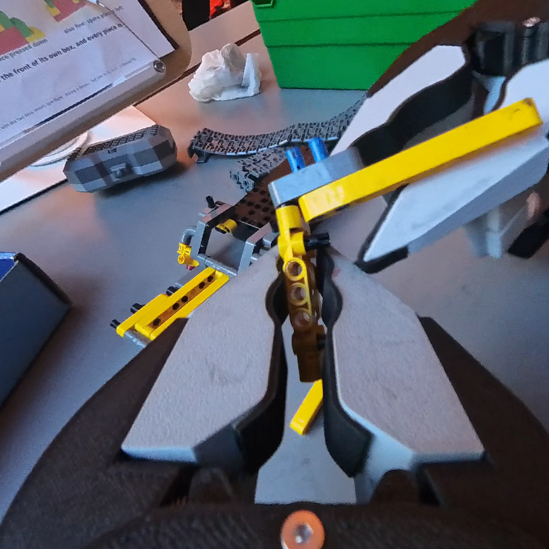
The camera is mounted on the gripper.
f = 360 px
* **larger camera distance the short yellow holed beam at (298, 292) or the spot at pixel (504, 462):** the short yellow holed beam at (298, 292)
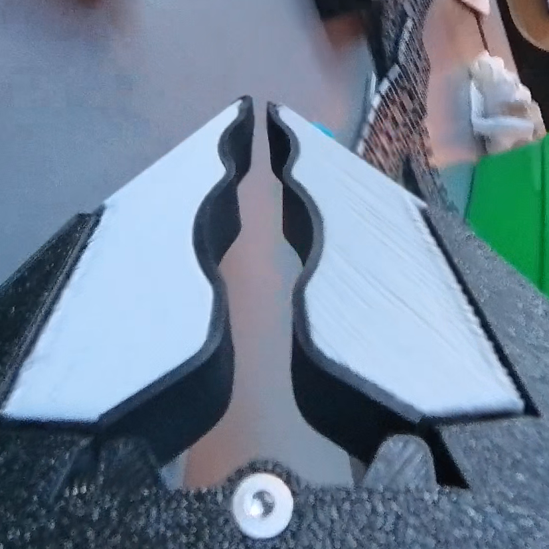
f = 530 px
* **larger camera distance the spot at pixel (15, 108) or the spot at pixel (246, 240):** the spot at pixel (246, 240)
